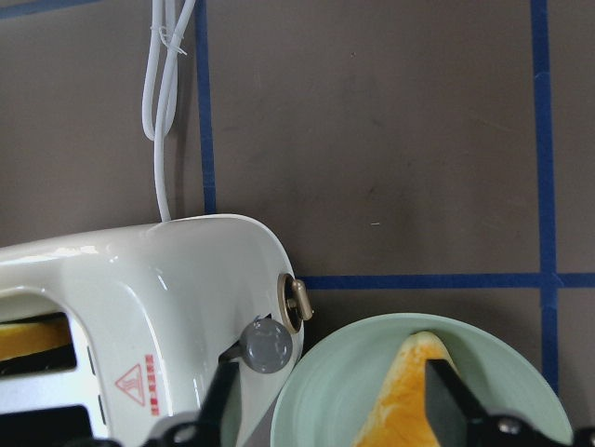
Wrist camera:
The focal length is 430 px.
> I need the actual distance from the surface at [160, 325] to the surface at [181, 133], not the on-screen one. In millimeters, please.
205 mm
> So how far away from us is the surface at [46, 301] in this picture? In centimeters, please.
18.5 cm
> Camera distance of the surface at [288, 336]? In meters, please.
0.190 m
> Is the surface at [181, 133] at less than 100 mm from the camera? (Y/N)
N
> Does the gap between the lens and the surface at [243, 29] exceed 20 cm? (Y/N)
Y
